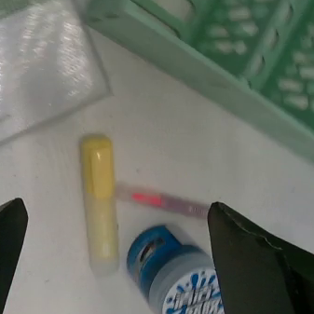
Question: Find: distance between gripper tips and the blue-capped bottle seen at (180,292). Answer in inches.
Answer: 6 in

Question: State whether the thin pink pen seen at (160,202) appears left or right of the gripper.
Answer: Right

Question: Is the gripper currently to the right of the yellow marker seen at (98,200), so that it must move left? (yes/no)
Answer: Yes

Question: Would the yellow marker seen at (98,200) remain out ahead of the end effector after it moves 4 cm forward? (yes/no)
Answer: Yes

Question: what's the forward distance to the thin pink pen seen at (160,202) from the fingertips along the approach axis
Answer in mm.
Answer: 95 mm

